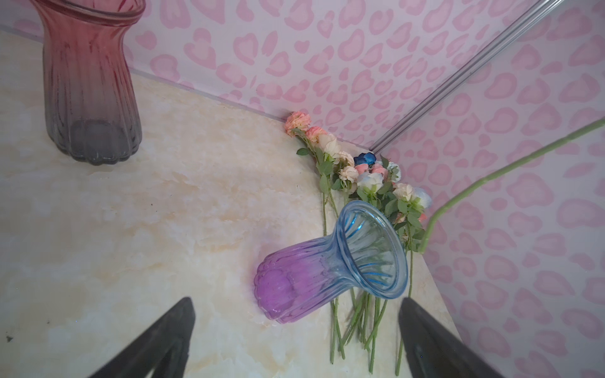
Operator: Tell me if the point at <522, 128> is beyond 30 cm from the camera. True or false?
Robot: true
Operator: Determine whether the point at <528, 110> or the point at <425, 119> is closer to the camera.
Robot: the point at <528, 110>
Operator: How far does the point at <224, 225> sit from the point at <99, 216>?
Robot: 16.9 cm
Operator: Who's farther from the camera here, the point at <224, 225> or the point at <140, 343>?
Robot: the point at <224, 225>
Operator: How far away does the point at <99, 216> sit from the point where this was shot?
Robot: 28.8 cm
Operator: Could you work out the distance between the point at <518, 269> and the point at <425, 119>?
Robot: 50.8 cm
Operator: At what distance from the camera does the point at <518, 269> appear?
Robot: 57.1 cm
